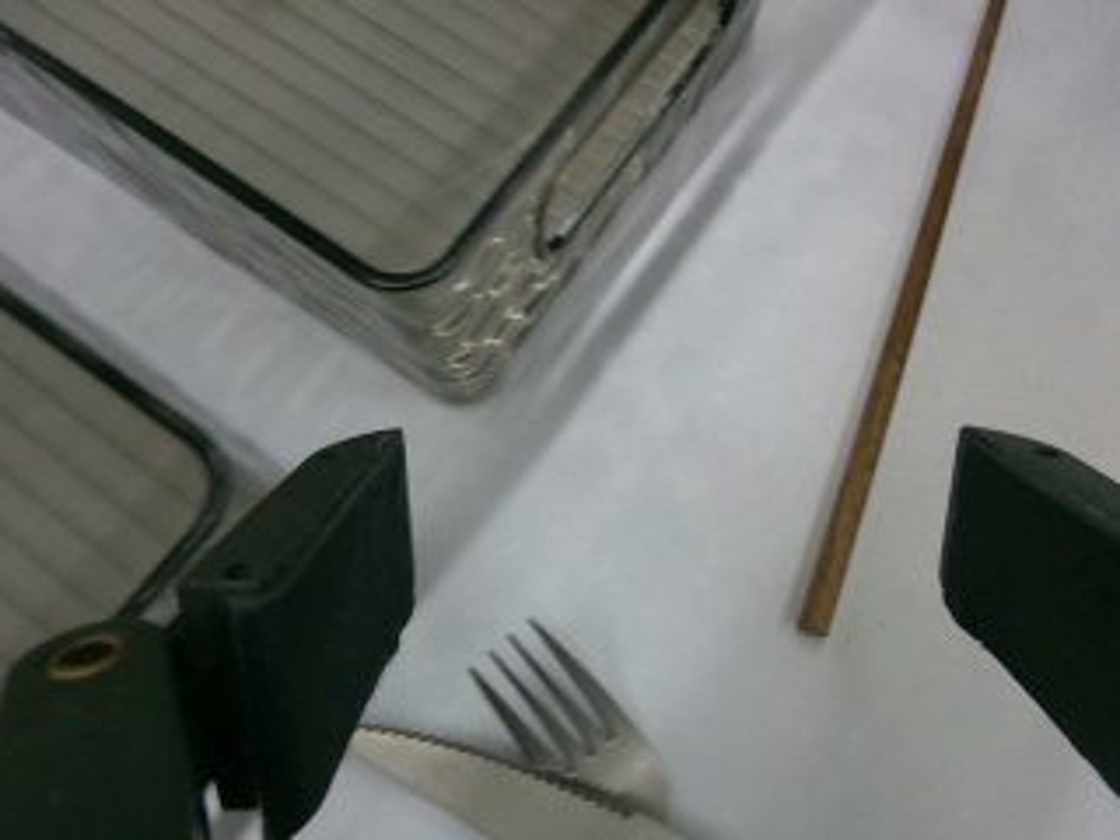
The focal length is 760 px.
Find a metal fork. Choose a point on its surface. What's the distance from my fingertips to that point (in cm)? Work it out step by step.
Where the fingertips would meet: pixel (683, 471), depth ≈ 11.4 cm
Metal fork: pixel (607, 757), depth ≈ 17.9 cm
Forward = object depth - fingertip depth = 17.9 - 11.4 = 6.5 cm
Right of the fingertips ≈ -1.2 cm
Down from the fingertips ≈ 7.2 cm
Straight-line distance = √(forward² + right² + down²) = √(6.5² + (-1.2)² + 7.2²) = 9.8 cm
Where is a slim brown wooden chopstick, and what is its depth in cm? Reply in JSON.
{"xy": [817, 614], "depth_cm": 18.9}
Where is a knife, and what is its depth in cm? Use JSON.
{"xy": [519, 803], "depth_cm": 16.9}
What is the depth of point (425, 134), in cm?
21.5
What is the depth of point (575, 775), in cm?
17.7
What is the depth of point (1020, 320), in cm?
21.5
